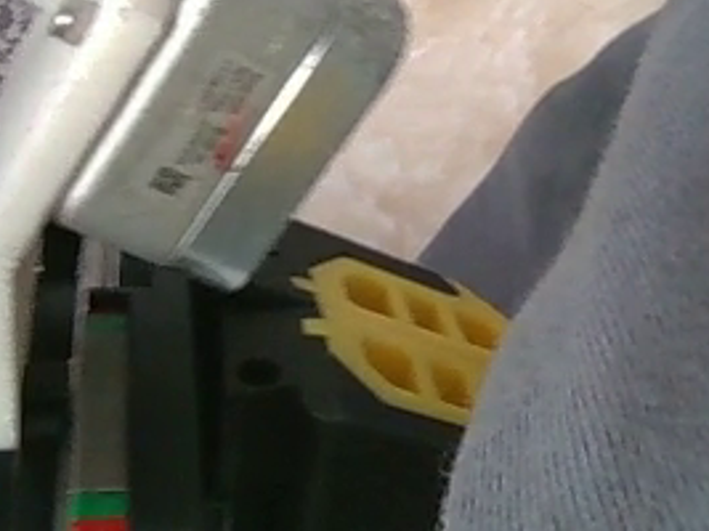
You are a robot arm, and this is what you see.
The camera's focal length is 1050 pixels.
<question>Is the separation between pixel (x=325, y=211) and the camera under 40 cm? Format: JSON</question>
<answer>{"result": false}</answer>
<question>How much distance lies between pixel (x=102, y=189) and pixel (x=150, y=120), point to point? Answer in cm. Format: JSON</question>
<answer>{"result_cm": 1.0}</answer>
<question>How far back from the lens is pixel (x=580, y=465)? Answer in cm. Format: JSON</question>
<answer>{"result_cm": 6.9}</answer>
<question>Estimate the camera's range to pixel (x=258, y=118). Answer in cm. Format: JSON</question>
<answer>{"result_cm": 12.0}</answer>
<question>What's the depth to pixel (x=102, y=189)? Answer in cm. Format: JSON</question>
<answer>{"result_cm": 12.2}</answer>
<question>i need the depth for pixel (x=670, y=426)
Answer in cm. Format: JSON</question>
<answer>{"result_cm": 7.1}</answer>
